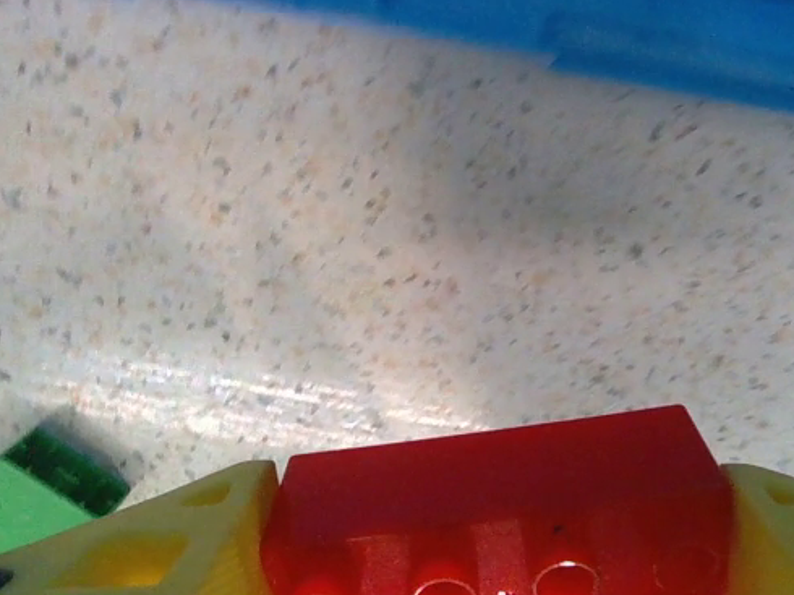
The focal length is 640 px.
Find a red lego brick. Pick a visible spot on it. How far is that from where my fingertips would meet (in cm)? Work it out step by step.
Where the fingertips would meet: at (501, 501), depth ≈ 9.3 cm
Red lego brick: at (566, 534), depth ≈ 8.2 cm
Forward = object depth − fingertip depth = 8.2 − 9.3 = -1.1 cm
Right of the fingertips ≈ 0.8 cm
Down from the fingertips ≈ 0.0 cm
Total distance = √(forward² + right² + down²) = √((-1.1)² + 0.8² + 0.0²) = 1.4 cm
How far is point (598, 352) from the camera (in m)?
0.179
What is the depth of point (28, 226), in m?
0.160
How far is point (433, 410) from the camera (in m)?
0.181
